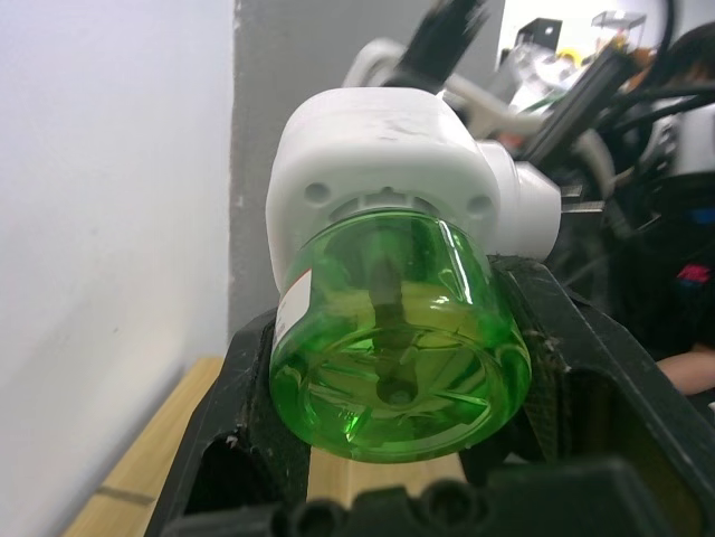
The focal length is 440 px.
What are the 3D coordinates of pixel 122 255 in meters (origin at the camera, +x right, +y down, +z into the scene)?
(-0.225, -0.011, 0.417)

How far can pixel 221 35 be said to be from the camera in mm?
605

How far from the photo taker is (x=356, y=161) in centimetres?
8.6

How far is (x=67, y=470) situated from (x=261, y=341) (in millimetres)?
395

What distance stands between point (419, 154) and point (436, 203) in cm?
1.2

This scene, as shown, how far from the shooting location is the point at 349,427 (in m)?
0.077

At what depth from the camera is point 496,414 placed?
0.076 m

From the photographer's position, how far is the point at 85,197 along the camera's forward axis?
359 millimetres

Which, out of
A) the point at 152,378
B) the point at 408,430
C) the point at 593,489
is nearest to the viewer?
the point at 593,489

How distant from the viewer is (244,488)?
0.064m

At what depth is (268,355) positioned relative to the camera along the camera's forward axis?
78 mm

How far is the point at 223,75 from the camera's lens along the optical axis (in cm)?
62.9

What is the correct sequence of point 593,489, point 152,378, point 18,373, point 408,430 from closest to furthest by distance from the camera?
point 593,489 < point 408,430 < point 18,373 < point 152,378

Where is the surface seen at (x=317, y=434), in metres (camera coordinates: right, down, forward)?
(-0.007, 0.029, 0.076)

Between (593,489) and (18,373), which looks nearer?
(593,489)

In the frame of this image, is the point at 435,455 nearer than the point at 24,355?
Yes

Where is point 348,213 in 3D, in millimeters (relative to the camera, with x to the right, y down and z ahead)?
(-2, -11, 92)

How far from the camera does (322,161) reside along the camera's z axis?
0.086 metres

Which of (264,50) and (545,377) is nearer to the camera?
(545,377)

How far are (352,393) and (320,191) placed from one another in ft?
0.132

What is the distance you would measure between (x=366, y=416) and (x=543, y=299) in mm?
36

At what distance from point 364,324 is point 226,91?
2.197 feet

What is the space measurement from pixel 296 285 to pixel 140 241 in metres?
0.425
